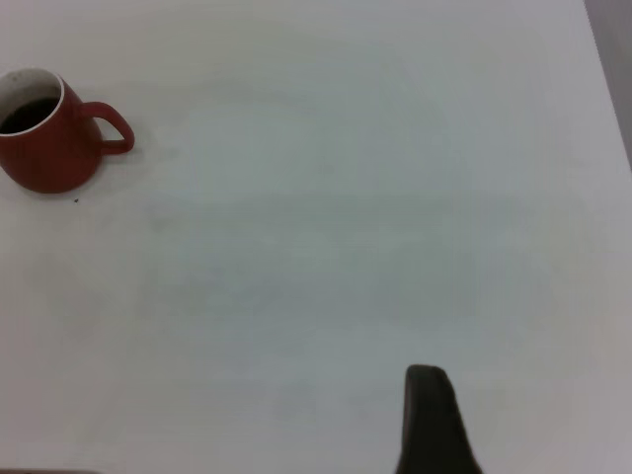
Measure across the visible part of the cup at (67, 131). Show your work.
Physical span ~ 10.0 cm
Edges: (67, 84), (67, 190)
Span in pixels = 190 - 84 = 106 px
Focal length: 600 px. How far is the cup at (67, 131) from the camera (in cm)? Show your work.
Depth = focal length * physical span / span in pixels = 600 * 10.0 / 106 = 56.6 cm
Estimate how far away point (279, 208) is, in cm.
55.6
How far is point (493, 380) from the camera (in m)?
0.471
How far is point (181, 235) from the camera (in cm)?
54.5
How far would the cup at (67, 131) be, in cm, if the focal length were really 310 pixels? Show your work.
Depth = focal length * physical span / span in pixels = 310 * 10.0 / 106 = 29.2 cm
